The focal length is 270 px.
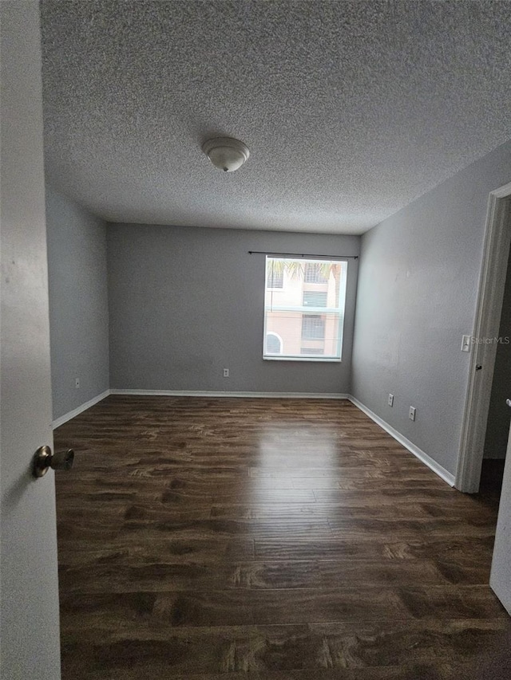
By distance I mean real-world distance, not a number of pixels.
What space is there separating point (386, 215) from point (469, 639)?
134 inches

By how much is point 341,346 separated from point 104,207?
3650 mm

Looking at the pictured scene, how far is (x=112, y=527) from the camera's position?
1527 millimetres

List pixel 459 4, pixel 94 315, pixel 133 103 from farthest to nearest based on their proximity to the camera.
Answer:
pixel 94 315 > pixel 133 103 > pixel 459 4

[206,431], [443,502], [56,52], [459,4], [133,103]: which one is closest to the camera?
[459,4]

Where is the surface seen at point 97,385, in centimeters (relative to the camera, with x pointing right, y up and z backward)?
(-217, -62, -364)

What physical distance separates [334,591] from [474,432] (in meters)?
1.51

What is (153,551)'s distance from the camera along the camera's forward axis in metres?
1.38

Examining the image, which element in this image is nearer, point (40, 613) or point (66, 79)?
point (40, 613)

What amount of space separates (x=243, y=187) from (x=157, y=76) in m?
1.24

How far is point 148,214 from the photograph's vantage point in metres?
3.38

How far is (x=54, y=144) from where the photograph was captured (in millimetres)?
1935

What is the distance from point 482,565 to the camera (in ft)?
4.44

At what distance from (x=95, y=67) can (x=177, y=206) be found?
174 cm

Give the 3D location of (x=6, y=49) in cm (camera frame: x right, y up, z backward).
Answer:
(-42, 50, -45)

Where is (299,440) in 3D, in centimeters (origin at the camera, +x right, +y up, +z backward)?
(44, -101, -267)

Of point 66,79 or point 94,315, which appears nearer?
point 66,79

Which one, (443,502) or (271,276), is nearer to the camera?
(443,502)

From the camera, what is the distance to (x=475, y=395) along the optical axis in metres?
1.92

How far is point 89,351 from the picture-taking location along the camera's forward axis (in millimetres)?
3420

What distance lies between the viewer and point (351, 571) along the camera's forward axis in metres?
1.30

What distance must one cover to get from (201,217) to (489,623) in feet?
12.9

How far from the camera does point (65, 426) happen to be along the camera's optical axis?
2.88 metres
